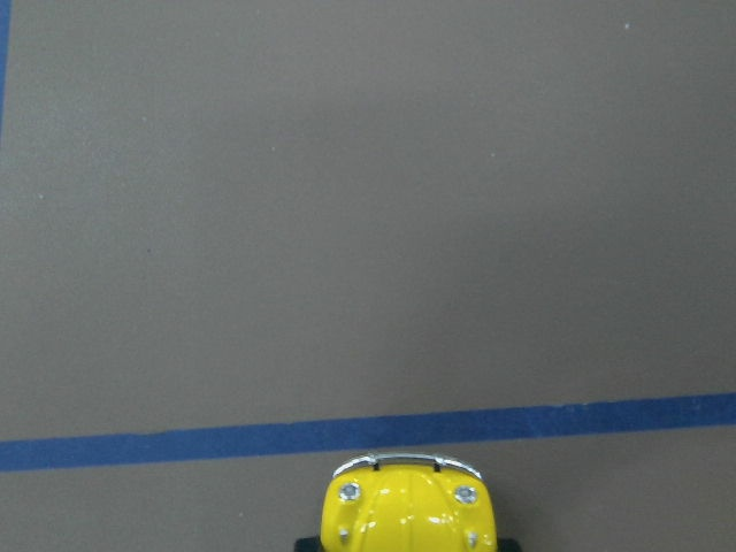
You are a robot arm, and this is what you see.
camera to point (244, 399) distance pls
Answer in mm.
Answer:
~182 millimeters
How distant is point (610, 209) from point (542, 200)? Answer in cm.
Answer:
~2.4 centimeters
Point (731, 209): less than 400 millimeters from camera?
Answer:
yes
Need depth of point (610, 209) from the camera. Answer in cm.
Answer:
~19.0 centimeters
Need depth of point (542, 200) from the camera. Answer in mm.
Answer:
~191 millimeters
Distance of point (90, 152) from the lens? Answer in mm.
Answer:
~200 millimeters
